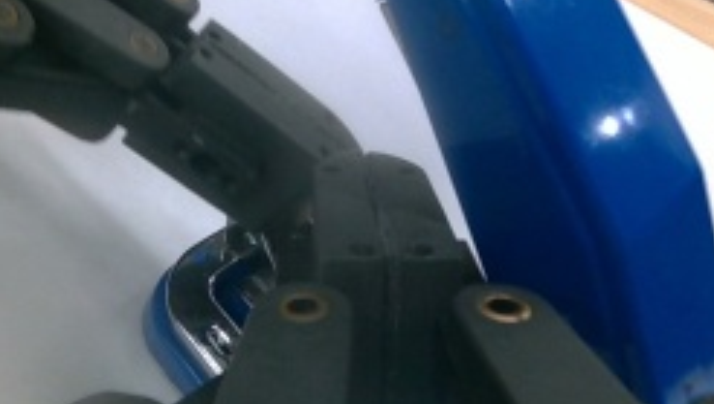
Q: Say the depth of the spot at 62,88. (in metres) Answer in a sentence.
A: The range from the camera to the spot at 62,88 is 0.090 m.
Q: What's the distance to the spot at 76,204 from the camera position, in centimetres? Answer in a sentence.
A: Looking through the camera, the spot at 76,204 is about 15.5 cm away.
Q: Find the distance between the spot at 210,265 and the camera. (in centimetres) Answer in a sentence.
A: Measured from the camera, the spot at 210,265 is 13.3 cm away.
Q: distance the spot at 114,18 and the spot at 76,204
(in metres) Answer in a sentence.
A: The segment joining the spot at 114,18 and the spot at 76,204 has a length of 0.075 m.
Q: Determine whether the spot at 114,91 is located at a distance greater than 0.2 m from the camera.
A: no
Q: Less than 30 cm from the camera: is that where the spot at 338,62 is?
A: yes
